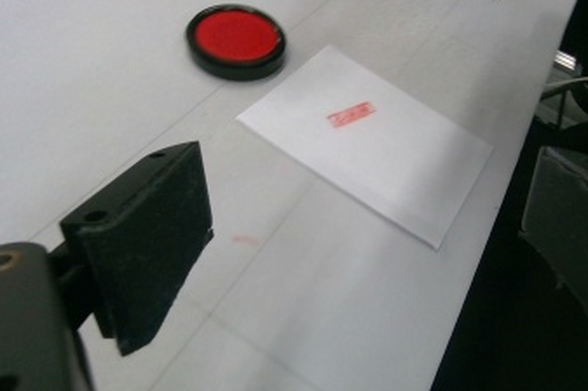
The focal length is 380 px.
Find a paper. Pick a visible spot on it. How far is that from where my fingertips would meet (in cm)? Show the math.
Where the fingertips would meet: pixel (358, 182), depth: about 10.8 cm
Paper: pixel (376, 142), depth: about 25.6 cm
Ahead = object depth - fingertip depth = 25.6 - 10.8 = 14.8 cm
Right of the fingertips: about 1.8 cm
Down from the fingertips: about -3.4 cm
Distance = sqrt(ahead^2 + right^2 + down^2) = sqrt(14.8^2 + 1.8^2 + (-3.4)^2) = 15.3 cm
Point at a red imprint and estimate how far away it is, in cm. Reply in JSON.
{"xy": [351, 116], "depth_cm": 26.4}
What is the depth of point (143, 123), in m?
0.228
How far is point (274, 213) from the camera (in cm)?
21.4
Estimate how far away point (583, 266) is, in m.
0.078
